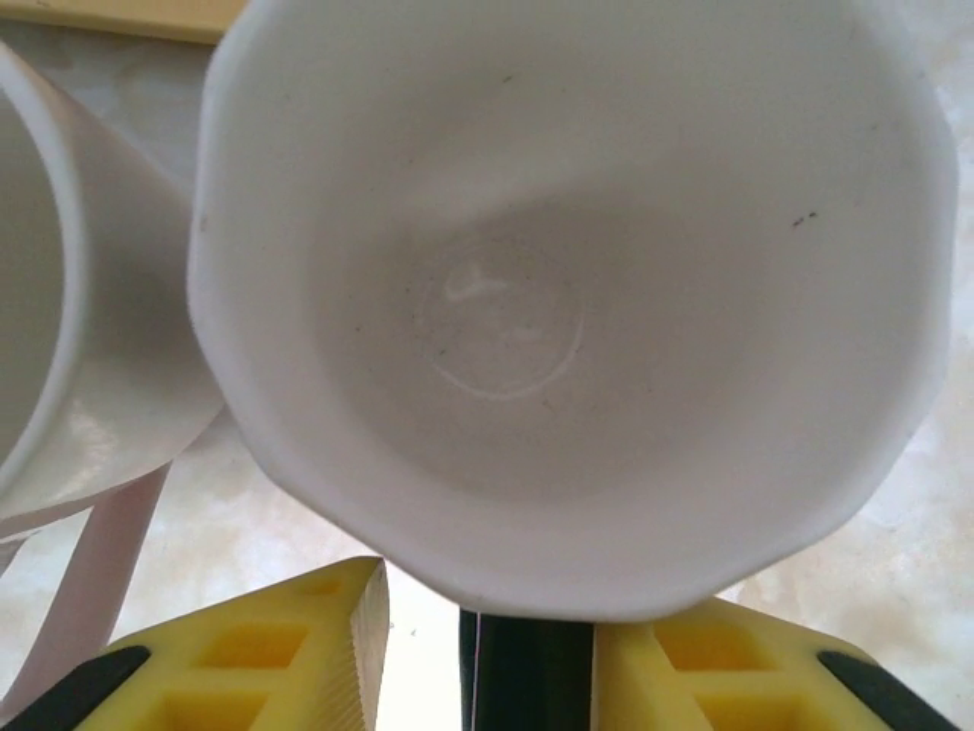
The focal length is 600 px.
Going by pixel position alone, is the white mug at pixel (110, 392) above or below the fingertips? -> above
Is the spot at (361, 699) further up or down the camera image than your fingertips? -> down
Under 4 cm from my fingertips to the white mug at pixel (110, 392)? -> no
